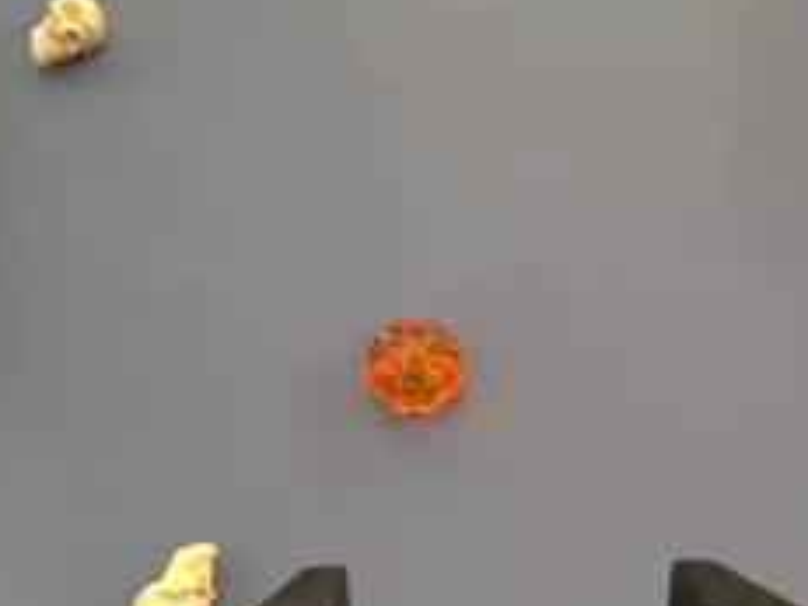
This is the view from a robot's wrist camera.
Which side of the cream skull seen at <180, 600> is the inner side, facing the orange pumpkin seen at <417, 369>, in the image, left or right? right
If the picture were gradually cropped from its right side, which of the cream skull seen at <180, 600> or the orange pumpkin seen at <417, 369> would survive longer? the cream skull
